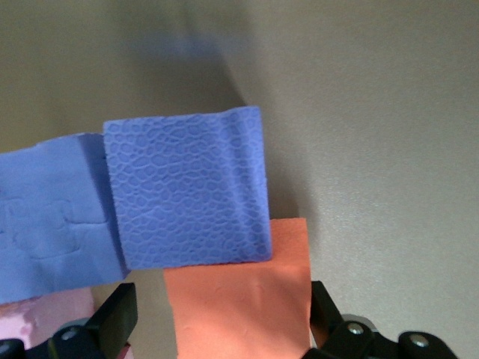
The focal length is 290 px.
Question: If I drag the pink block @ <31, 321> straight toward the orange block @ <245, 310>, which way does it move in the image, left or right?
Answer: Right

Question: Using column numbers that increase to the right, is the column of the pink block @ <31, 321> the bigger number compared with the orange block @ <245, 310>?
Answer: No

